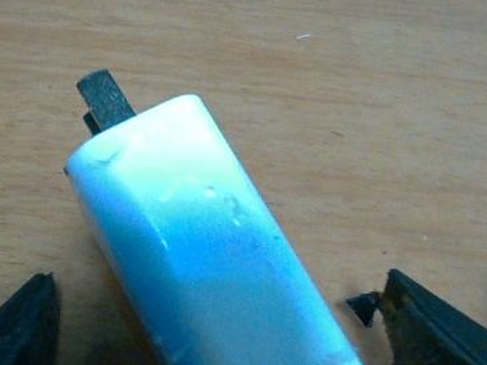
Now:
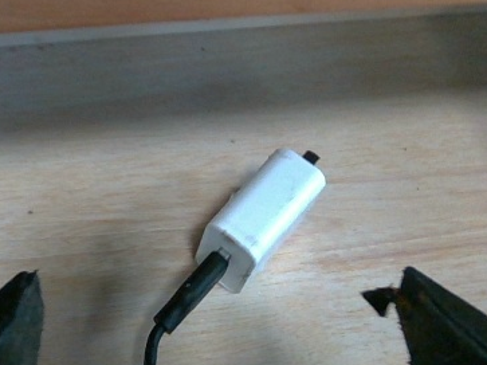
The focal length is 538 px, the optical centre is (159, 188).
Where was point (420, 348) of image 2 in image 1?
on the gripper
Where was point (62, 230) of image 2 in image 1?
out of view
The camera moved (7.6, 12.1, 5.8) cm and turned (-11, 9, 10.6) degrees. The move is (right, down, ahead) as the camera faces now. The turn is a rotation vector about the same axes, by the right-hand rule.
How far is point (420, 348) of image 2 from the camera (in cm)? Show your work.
Same point in image 1: it moves with the camera, so can't triangulate
Depth: about 9.0 cm
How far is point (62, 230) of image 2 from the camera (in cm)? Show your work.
Same point in image 1: out of view, so can't triangulate
Depth: about 22.3 cm
